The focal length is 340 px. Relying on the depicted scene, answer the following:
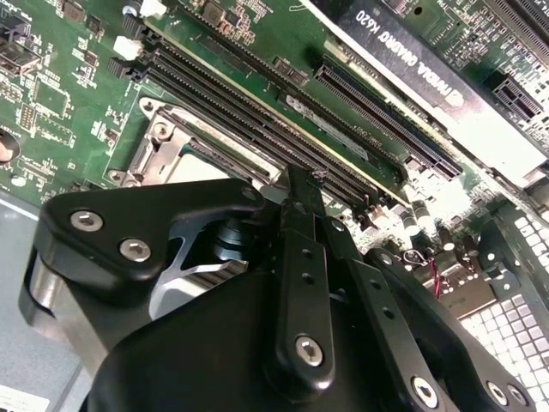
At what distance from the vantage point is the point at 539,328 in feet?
0.53

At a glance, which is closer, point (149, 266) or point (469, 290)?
point (149, 266)

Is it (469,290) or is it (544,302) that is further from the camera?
(469,290)

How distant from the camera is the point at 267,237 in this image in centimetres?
11.2

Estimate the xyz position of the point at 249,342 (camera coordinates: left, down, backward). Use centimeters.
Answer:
(0.5, 2.7, -6.7)

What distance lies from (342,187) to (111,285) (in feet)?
0.48

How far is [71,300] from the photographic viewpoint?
0.223 ft

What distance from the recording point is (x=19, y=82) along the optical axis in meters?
0.17

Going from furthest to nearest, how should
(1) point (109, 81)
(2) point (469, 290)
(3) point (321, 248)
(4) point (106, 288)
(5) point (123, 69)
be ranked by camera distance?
(2) point (469, 290) > (1) point (109, 81) > (5) point (123, 69) > (3) point (321, 248) > (4) point (106, 288)

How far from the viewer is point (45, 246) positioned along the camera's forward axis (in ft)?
0.23

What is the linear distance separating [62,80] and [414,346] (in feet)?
0.64

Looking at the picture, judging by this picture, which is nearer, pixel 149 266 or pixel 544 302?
pixel 149 266

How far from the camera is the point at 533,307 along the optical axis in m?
0.17

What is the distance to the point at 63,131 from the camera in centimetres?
19.1

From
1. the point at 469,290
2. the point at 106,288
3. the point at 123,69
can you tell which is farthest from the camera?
the point at 469,290

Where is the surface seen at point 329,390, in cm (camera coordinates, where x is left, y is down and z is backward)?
(-1.1, 3.5, -6.4)

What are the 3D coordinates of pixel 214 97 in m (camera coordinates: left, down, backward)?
(0.028, -0.052, -0.165)

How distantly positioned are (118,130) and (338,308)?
6.20 inches

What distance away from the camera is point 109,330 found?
0.07 metres

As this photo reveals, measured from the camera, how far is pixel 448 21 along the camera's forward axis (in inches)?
5.40

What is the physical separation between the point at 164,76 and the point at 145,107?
0.02 m

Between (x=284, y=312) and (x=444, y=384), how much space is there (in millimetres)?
49

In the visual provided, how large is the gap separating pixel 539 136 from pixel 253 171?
0.14 metres
